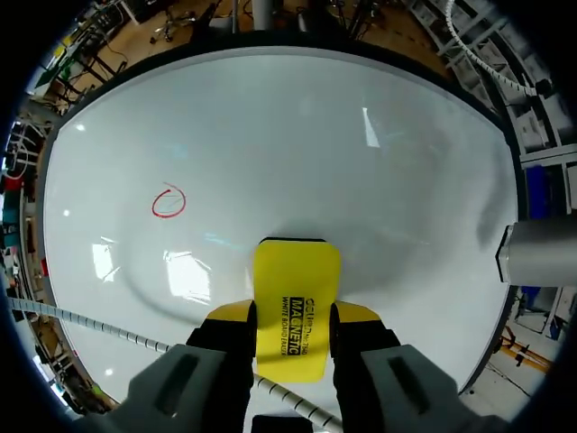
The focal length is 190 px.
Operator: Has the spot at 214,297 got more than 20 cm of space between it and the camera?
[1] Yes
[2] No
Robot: 2
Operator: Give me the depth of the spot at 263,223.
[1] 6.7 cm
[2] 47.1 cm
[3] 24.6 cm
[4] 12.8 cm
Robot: 4
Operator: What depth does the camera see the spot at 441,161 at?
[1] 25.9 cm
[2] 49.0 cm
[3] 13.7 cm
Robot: 3
